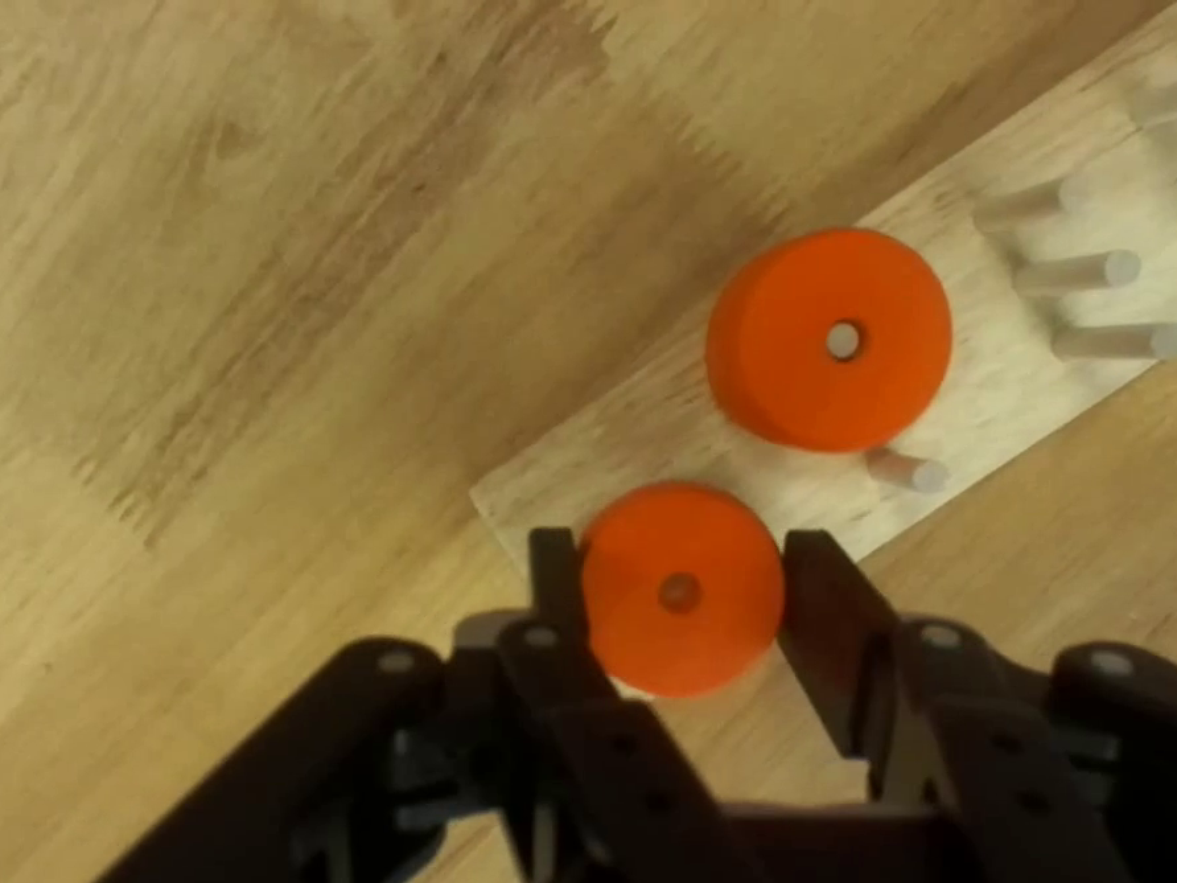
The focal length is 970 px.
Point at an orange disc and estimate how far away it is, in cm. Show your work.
Location: (831, 321)
Endpoints: (707, 340), (951, 340)
Apparent span = 951 - 707 = 244 px
Physical span ~ 3.9 cm
Distance from the camera = focal length * physical span / apparent span = 970 * 3.9 / 244 = 15.5 cm
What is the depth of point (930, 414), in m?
0.189
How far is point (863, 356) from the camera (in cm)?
15.8
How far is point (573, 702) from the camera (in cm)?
10.5
